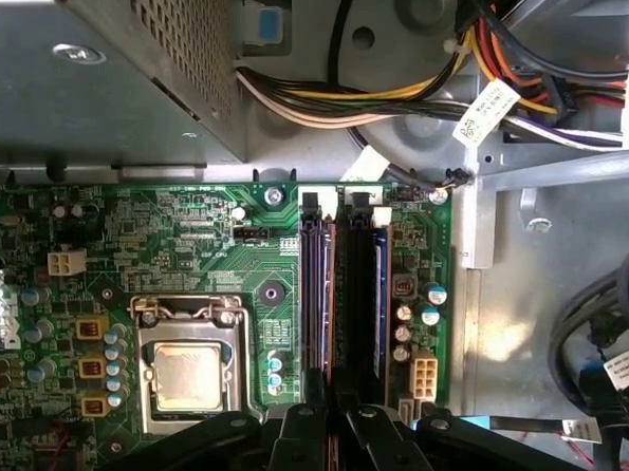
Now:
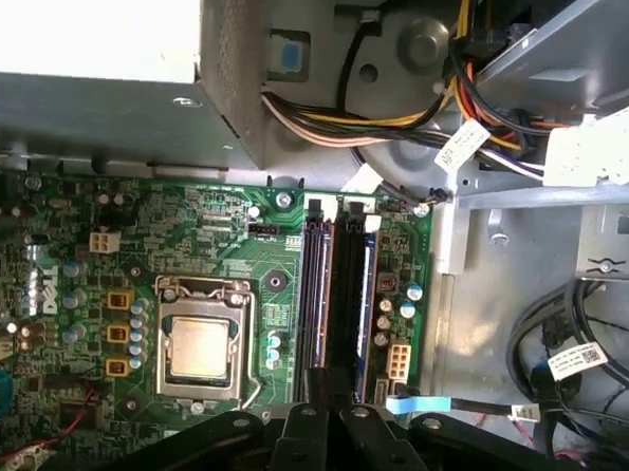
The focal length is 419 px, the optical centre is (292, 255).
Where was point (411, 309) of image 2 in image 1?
[435, 315]
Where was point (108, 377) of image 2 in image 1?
[86, 418]
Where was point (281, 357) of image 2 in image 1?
[285, 380]
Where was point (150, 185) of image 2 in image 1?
[115, 191]
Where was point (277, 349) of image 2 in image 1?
[279, 372]
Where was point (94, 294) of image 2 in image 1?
[62, 322]
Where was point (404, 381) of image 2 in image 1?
[432, 400]
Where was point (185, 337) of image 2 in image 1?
[170, 366]
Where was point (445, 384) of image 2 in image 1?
[478, 398]
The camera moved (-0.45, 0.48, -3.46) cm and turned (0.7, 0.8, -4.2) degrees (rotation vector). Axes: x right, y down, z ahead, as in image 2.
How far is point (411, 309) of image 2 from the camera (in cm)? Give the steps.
In image 1: (435, 315)
Lens distortion: small
Corrected for the turn = (435, 315) rotated by (-0.7, -0.8, 4.2) degrees = (424, 330)
Disparity in y = 330 − 309 = 21 px
Pixels from centre = 330 − 255 = 75 px
Depth = (focal length × move down − pixels from centre × move ahead) ÷ disparity = (419 × 0.48 − 75 × (-3.46)) ÷ 21 = (201.12 − (-259.5)) ÷ 21 = 460.62 ÷ 21 = 21.9 cm
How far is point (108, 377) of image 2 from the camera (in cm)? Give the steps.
In image 1: (86, 418)
Lens distortion: small
Corrected for the turn = (86, 418) rotated by (-0.7, -0.8, 4.2) degrees = (66, 409)
Disparity in x = 66 − 108 = -42 px
Pixels from centre = 66 − 292 = -226 px
Depth = (focal length × move right − pixels from centre × move ahead) ÷ disparity = (419 × (-0.45) − (-226) × (-3.46)) ÷ (-42) = (-188.55 − 781.96) ÷ (-42) = -970.51 ÷ (-42) = 23.1 cm
